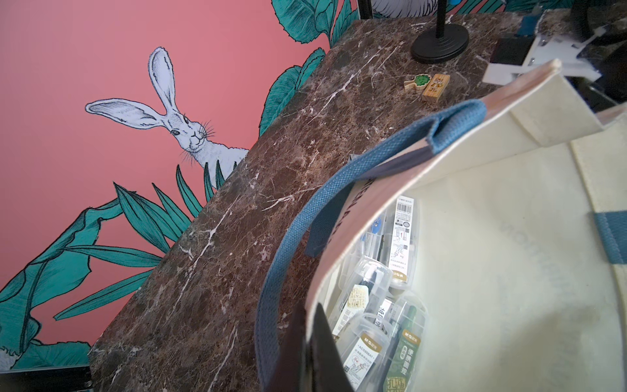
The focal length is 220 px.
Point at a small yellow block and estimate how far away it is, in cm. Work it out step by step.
Pixel: (438, 83)
Edge pixels: (427, 101), (443, 74)
Span in the image = √((443 - 427)² + (101 - 74)²) = 31 px
Actual span ≈ 6.9 cm
Distance = focal length · actual span / span in the image = 220 · 6.9 / 31 = 49.0 cm
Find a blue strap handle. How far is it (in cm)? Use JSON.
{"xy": [445, 125], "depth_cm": 8.8}
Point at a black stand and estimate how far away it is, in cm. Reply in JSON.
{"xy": [441, 44], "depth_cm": 50.7}
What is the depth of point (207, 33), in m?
0.452
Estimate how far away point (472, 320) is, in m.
0.236
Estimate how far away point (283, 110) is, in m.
0.649
